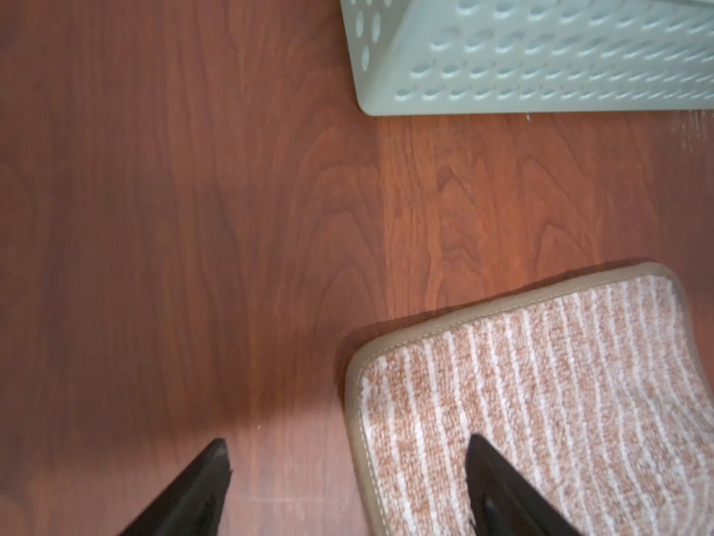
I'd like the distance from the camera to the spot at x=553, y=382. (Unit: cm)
17.3
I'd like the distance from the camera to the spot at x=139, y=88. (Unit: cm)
12.8
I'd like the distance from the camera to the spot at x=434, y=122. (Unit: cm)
16.9
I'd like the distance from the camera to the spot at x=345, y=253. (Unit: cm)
14.8
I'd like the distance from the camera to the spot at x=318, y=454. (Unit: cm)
13.5
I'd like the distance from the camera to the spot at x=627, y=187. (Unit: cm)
20.8
